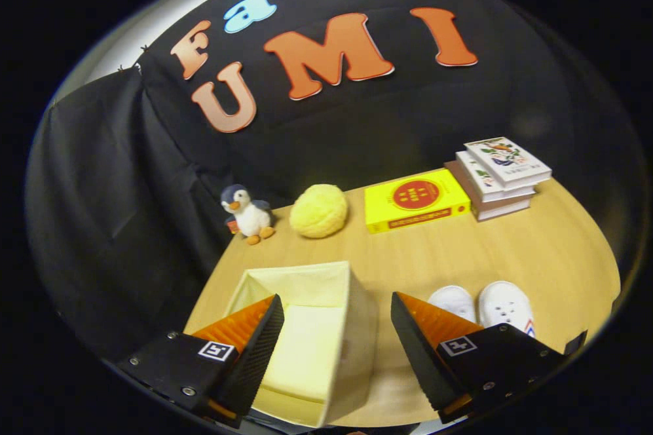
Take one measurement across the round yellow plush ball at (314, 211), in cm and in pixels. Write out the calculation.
Physical span ~ 15.0 cm
Edges: (291, 211), (347, 211)
Span in pixels = 347 - 291 = 56 px
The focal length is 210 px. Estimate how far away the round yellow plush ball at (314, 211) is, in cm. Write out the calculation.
Depth = focal length * physical span / span in pixels = 210 * 15.0 / 56 = 56.2 cm
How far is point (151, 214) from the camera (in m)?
0.78
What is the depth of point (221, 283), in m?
0.58
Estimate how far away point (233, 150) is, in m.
0.86
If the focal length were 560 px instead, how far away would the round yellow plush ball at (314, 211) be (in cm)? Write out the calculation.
Depth = focal length * physical span / span in pixels = 560 * 15.0 / 56 = 150.0 cm
